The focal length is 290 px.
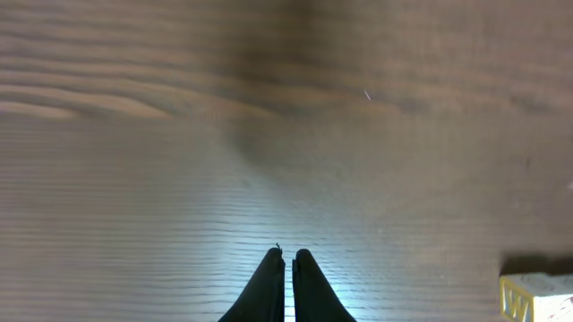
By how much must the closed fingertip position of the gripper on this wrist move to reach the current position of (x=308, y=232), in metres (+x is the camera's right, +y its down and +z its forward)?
(0.015, 0.017, 0.111)

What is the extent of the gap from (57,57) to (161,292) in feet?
0.580

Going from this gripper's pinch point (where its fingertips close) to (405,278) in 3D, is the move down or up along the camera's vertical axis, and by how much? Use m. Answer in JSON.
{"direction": "down", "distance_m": 0.052}

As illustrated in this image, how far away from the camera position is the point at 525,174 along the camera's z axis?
0.682 ft

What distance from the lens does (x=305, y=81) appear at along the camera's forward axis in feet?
0.654

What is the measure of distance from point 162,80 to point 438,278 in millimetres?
241

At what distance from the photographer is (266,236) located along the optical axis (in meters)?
0.205

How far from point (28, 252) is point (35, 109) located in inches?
3.94

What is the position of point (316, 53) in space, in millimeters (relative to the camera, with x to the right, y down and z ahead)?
(19, -74, 198)

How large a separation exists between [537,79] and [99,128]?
1.009ft

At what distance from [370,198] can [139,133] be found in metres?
0.167

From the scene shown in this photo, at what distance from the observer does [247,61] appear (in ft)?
0.647

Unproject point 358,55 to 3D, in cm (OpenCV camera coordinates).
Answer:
(4.8, -7.3, 19.9)

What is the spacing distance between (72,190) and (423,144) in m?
0.248

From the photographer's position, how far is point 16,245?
0.201m

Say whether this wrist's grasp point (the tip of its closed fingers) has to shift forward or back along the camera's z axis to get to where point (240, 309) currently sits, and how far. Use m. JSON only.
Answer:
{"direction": "back", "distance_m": 0.037}

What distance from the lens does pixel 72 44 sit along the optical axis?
0.194m

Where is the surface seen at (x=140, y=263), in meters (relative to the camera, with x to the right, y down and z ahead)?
(-0.105, 0.073, 0.204)

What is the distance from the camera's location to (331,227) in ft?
0.677

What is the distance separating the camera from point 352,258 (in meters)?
0.208

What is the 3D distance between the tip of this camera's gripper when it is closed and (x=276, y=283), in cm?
2.4

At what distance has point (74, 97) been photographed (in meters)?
0.196
